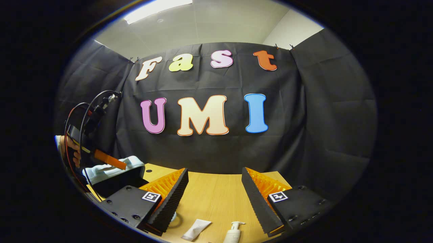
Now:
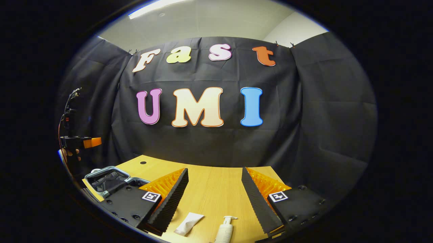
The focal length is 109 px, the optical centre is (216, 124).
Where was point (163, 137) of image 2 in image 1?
[168, 146]
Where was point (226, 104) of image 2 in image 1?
[231, 111]
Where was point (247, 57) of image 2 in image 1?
[248, 63]
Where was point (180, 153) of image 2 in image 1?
[186, 161]
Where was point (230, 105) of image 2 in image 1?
[234, 112]
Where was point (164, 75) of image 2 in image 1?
[167, 83]
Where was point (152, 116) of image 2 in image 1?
[157, 125]
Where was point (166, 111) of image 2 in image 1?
[171, 120]
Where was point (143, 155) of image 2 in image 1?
[149, 163]
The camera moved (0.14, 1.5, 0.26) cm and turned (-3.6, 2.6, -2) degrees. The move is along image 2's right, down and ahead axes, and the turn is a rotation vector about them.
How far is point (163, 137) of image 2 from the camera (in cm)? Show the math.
Same point in image 1: (168, 146)
Lens distortion: too large to triangulate
Depth: about 76.3 cm
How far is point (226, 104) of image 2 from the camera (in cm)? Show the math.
Same point in image 1: (231, 111)
Lens distortion: small
Without the rotation = (231, 111) rotated by (3.6, -2.6, 2) degrees = (227, 105)
Shift in x = 227 - 226 = 1 px, too small to triangulate
Depth: about 75.3 cm
